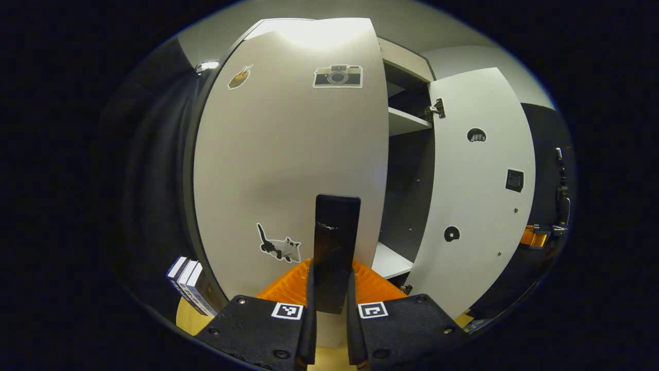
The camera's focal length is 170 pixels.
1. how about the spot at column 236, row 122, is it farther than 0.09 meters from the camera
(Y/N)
Y.
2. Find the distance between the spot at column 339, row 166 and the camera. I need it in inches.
Estimated at 5.2 inches.
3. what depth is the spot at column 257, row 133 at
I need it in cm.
The spot at column 257, row 133 sits about 13.0 centimeters away.
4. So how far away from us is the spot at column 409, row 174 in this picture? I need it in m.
The spot at column 409, row 174 sits about 0.445 meters away.
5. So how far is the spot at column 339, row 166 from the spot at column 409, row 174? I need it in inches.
Roughly 15.3 inches in a straight line.
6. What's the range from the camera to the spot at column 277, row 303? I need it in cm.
It's roughly 6.3 centimeters from the lens.
